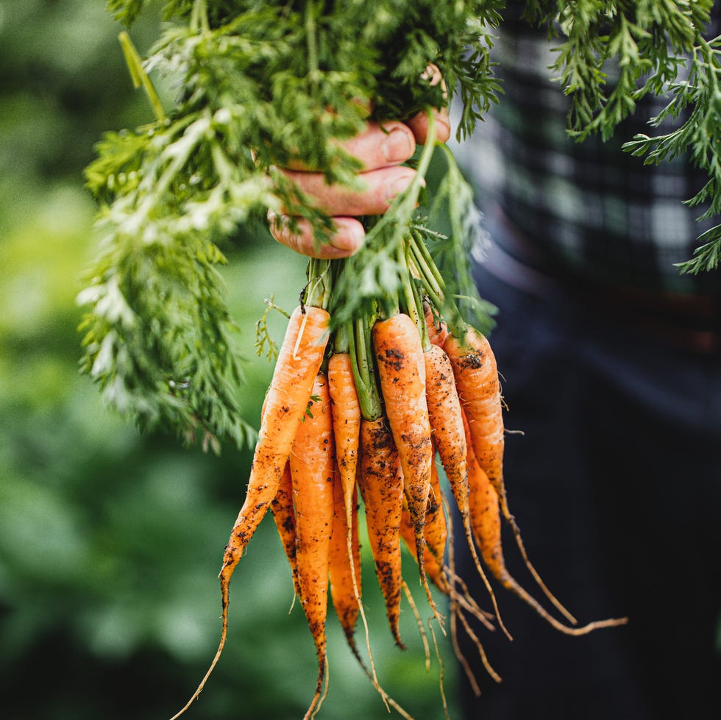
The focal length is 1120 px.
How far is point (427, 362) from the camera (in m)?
0.64
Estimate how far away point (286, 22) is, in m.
0.51
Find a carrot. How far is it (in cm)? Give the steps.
Position in the image: (407, 418)
Endpoints: (394, 315), (438, 619)
Size in the image = sqrt((438 - 394)^2 + (619 - 315)^2) = 307 px
Physical size ≈ 17.0 cm
Distance from the camera = focal length * physical size / size in the image = 1120 * 17.0 / 307 = 62.0 cm
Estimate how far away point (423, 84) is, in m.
0.54
